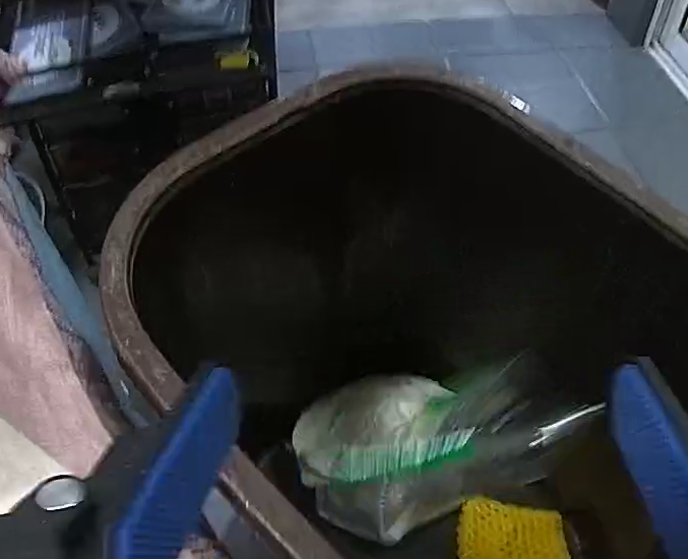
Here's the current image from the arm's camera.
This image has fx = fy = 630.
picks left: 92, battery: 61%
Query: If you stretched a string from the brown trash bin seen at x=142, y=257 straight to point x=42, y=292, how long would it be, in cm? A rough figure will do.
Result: 5
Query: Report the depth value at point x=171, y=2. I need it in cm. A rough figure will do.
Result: 64
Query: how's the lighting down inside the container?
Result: dim, mostly in shadow
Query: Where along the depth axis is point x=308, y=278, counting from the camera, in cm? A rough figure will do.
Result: 37
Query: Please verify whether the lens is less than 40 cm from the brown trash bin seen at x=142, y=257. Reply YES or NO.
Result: YES.
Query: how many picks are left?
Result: 92 picks
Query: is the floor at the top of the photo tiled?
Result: Yes, the floor there is tiled.
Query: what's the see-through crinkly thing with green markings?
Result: a clear plastic bag or wrapper
